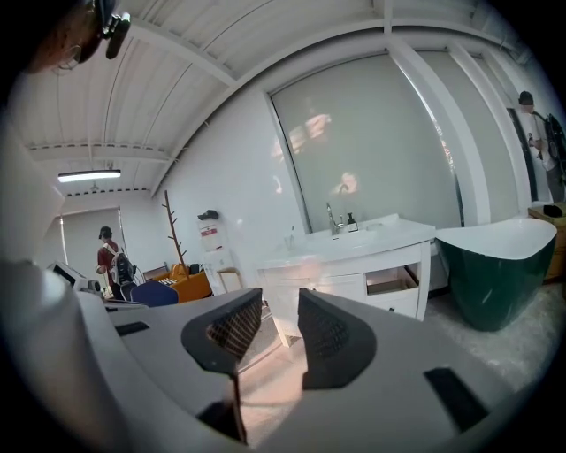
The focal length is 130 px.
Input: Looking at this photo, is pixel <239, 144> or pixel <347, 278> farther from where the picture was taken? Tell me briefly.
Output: Pixel <239, 144> is further.
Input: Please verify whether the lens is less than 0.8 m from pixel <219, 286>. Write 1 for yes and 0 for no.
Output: 0
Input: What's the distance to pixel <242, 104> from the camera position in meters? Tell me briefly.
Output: Pixel <242, 104> sits about 1.32 m away.
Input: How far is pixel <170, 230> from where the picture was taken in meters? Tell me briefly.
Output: Around 2.63 m.
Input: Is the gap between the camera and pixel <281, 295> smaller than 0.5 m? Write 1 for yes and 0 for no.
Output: 0
